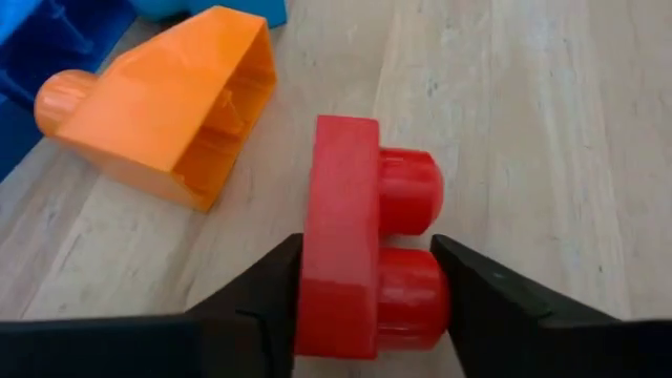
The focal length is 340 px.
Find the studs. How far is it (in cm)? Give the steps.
Position in the image: (426, 299)
Endpoints: (413, 249), (413, 350)
Size in pixels = 350 − 249 = 101 px
Real size ≈ 2.6 cm
Depth = focal length × real size / size in pixels = 340 × 2.6 / 101 = 8.8 cm
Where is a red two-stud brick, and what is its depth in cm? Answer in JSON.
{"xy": [357, 210], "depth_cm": 8.6}
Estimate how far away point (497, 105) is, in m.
0.134
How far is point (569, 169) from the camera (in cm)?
12.4
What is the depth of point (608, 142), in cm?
12.9
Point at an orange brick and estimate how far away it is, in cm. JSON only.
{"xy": [168, 105], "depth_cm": 9.5}
